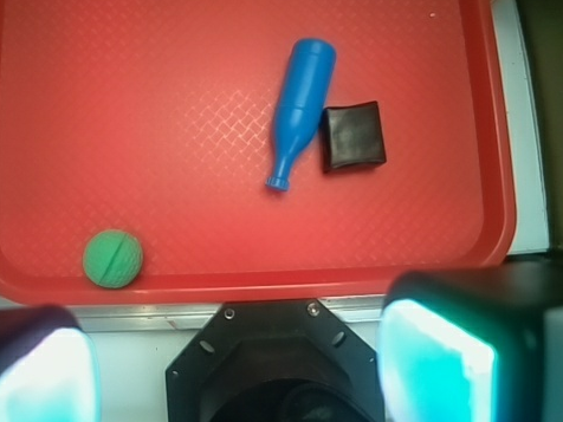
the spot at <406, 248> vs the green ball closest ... the green ball
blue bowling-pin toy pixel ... <298, 108>
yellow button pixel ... not in the image
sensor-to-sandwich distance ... no sandwich in this image
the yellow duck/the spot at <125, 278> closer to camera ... yellow duck not visible
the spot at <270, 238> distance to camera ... 11.6 inches
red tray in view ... yes
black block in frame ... yes
